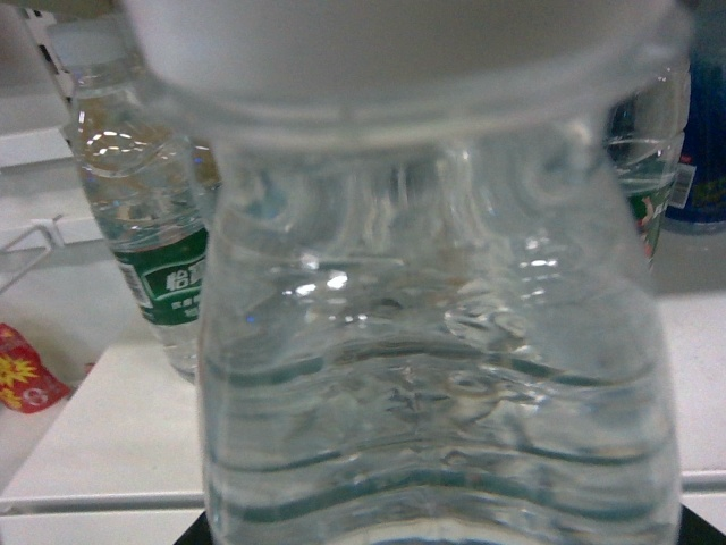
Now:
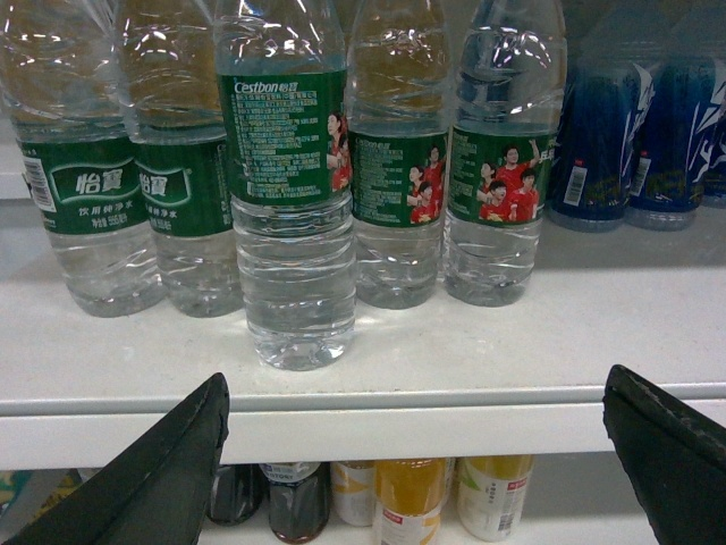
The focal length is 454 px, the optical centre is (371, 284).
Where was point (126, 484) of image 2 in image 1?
on the gripper
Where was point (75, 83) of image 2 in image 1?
[154, 192]
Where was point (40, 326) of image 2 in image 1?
[151, 400]
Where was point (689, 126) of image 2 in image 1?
out of view
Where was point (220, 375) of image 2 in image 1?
on the gripper
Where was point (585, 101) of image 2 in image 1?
[695, 90]
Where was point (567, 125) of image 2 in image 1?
hidden
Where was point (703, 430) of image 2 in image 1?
on the gripper
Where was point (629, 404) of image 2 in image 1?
on the gripper
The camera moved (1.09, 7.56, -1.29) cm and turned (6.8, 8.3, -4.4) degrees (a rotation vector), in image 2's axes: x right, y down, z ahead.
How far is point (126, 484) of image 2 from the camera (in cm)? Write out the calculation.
Match in image 1: it moves with the camera, so can't triangulate
Depth ≈ 6.7 cm
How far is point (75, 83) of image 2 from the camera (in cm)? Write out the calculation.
Match in image 1: (154, 192)
Lens distortion: small
With the camera's turn undone = (154, 192) rotated by (-6.8, -8.3, 4.4) degrees = (78, 222)
Parallax in y = 222 - 83 = 139 px
Pixels from centre = 222 - 284 = -62 px
Depth = (focal length · move down - pixels from centre · move ahead) / parallax = (454 · 7.56 - (-62) · (-1.29)) / 139 = (3432.24 - 79.98) / 139 = 3352.26 / 139 = 24.1 cm
